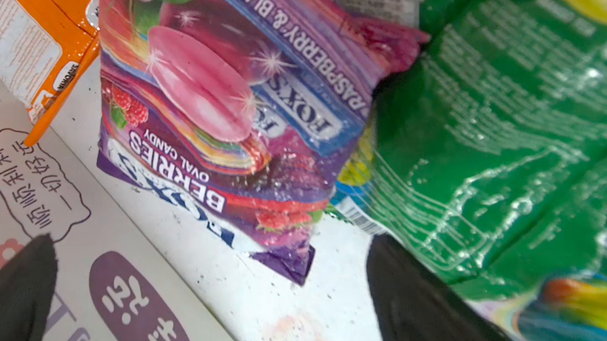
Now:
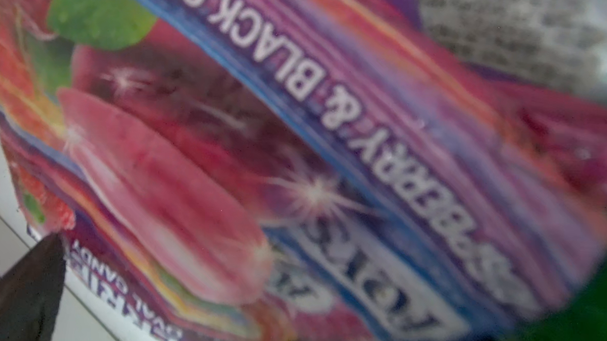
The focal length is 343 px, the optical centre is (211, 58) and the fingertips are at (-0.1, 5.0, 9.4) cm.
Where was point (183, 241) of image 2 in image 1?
[211, 104]
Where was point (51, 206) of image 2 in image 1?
[133, 109]
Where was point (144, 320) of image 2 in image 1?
[186, 175]
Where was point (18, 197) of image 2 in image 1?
[105, 115]
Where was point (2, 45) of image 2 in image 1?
[116, 10]
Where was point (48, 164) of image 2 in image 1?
[134, 81]
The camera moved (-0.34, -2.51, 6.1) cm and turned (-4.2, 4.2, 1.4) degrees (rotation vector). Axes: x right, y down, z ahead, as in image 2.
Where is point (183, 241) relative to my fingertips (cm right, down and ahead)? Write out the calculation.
In image 1: (211, 104)
Lens distortion: small
With the camera's turn undone = (211, 104) rotated by (4.2, -4.2, -1.4) degrees = (187, 79)
Parallax in y = 79 - 241 = -162 px
Pixels from centre = 79 - 58 = 21 px
Depth = (focal length · move down - pixels from centre · move ahead) / parallax = (343 · (-2.51) - 21 · 6.1) / (-162) = (-860.93 - 128.1) / (-162) = -989.03 / (-162) = 6.1 cm
Right of the camera ≈ -0.5 cm
Down from the camera ≈ 3.0 cm
From the fingertips = (right, down, depth) - fingertips = (-0.5, 3.0, 6.1) - (-0.1, 5.0, 9.4) = (-0.4, -2.0, -3.3) cm
Would the fingertips close on that exact spot? no
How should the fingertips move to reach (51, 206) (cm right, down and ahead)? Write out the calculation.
In image 1: (133, 109)
Lens distortion: small
With the camera's turn undone = (133, 109) rotated by (4.2, -4.2, -1.4) degrees = (108, 86)
Parallax in y = 86 - 206 = -120 px
Pixels from centre = 86 - 58 = 28 px
Depth = (focal length · move down - pixels from centre · move ahead) / parallax = (343 · (-2.51) - 28 · 6.1) / (-120) = (-860.93 - 170.8) / (-120) = -1031.73 / (-120) = 8.6 cm
Right of the camera ≈ -4.0 cm
Down from the camera ≈ 3.4 cm
From the fingertips = (right, down, depth) - fingertips = (-4.0, 3.4, 8.6) - (-0.1, 5.0, 9.4) = (-3.9, -1.6, -0.8) cm
Would the fingertips close on that exact spot? no
